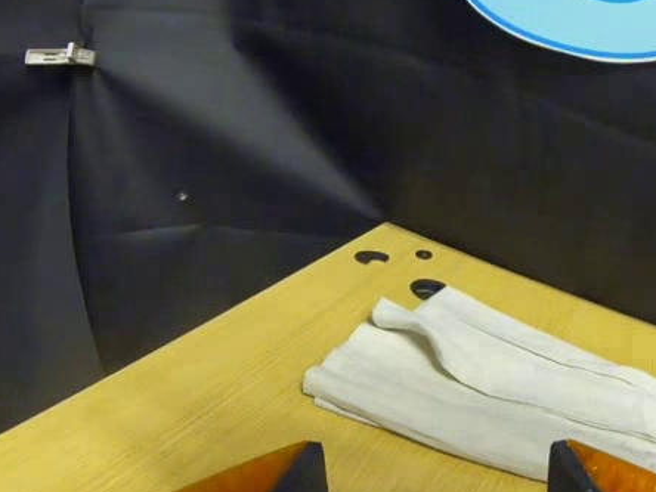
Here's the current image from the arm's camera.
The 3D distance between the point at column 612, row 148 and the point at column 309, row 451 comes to 19 inches.
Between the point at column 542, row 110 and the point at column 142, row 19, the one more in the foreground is the point at column 542, row 110.
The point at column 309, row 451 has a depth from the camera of 6 inches.
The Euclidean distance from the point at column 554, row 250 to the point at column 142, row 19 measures 27 inches.
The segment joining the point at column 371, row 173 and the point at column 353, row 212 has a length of 3 inches.
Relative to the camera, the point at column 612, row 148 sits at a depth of 17 inches.
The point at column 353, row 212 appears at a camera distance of 28 inches.
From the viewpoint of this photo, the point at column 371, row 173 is 26 inches away.
